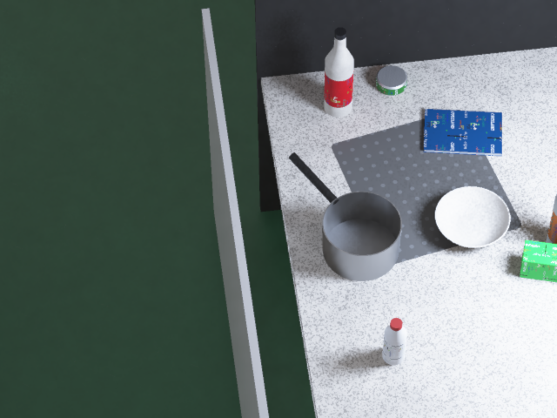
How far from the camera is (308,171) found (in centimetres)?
449.2

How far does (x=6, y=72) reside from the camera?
5.688 meters

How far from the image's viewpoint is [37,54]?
573.3 centimetres

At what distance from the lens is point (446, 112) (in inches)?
187.44

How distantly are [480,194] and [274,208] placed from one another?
0.944 m

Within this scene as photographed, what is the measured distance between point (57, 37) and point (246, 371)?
6.106ft

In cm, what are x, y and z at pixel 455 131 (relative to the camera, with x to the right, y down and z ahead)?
(47.2, -20.5, 472.2)

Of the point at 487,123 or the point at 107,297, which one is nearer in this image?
the point at 487,123

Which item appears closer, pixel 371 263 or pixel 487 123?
pixel 371 263

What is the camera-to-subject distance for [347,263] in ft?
14.436

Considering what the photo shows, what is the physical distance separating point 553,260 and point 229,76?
63.90 inches

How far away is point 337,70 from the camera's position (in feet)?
15.148

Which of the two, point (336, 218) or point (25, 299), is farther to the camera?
point (25, 299)

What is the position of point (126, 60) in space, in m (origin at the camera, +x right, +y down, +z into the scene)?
(-0.490, -0.479, 5.715)

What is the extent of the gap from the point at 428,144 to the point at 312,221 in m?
0.394

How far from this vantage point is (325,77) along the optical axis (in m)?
4.680

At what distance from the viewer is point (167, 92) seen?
5.634 m

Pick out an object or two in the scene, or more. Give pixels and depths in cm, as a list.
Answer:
- bottle (394, 342): 422.6 cm
